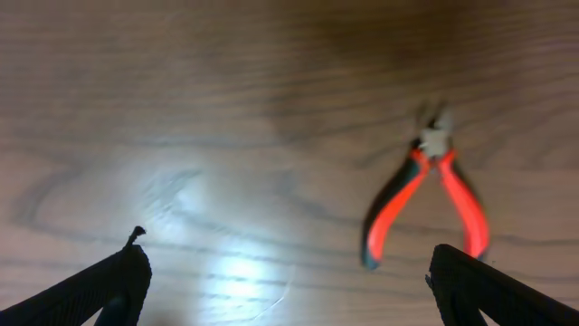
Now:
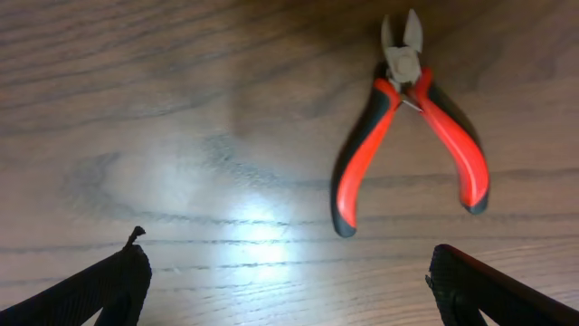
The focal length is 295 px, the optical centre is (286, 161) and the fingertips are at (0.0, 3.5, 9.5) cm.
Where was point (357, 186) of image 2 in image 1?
[387, 227]
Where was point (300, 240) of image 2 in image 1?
[327, 266]
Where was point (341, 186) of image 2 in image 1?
[373, 226]
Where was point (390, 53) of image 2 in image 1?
[424, 133]
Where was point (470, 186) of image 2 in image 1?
[475, 242]
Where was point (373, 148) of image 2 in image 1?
[403, 200]
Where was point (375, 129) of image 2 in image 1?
[407, 186]
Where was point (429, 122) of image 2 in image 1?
[448, 188]
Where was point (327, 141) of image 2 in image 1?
[366, 190]
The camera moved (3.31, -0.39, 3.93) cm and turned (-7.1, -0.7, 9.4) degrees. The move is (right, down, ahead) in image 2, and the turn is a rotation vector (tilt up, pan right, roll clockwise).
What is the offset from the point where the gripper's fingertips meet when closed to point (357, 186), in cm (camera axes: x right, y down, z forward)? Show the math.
Match in image 1: (387, 227)
Lens distortion: small
Corrected for the turn = (387, 227) rotated by (7.1, 0.7, -9.4) degrees = (396, 173)
Disparity in x = 396 - 357 = 39 px
Pixels from centre = 396 - 286 = 110 px
Depth = (focal length * move right - pixels from centre * move ahead) / disparity = (295 * 3.31 - 110 * 3.93) / 39 = (976.45 - 432.3) / 39 = 544.15 / 39 = 14.0 cm
Right of the camera = (x - centre x) * depth / focal length = (357 - 286) * 14.0 / 295 = 3.4 cm
Down from the camera = (y - centre y) * depth / focal length = (186 - 161) * 14.0 / 295 = 1.2 cm
From the fingertips = (right, down, depth) - fingertips = (3.4, 1.2, 14.0) - (0.0, 3.5, 9.5) = (3.4, -2.3, 4.5) cm
If I closed now, would that point be between the fingertips? no
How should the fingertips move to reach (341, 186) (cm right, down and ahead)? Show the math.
Match in image 1: (373, 226)
Lens distortion: small
Corrected for the turn = (373, 226) rotated by (7.1, 0.7, -9.4) degrees = (382, 174)
Disparity in x = 382 - 341 = 41 px
Pixels from centre = 382 - 286 = 96 px
Depth = (focal length * move right - pixels from centre * move ahead) / disparity = (295 * 3.31 - 96 * 3.93) / 41 = (976.45 - 377.28) / 41 = 599.17 / 41 = 14.6 cm
Right of the camera = (x - centre x) * depth / focal length = (341 - 286) * 14.6 / 295 = 2.7 cm
Down from the camera = (y - centre y) * depth / focal length = (186 - 161) * 14.6 / 295 = 1.2 cm
From the fingertips = (right, down, depth) - fingertips = (2.7, 1.2, 14.6) - (0.0, 3.5, 9.5) = (2.7, -2.3, 5.1) cm
If I closed now, would that point be between the fingertips? no
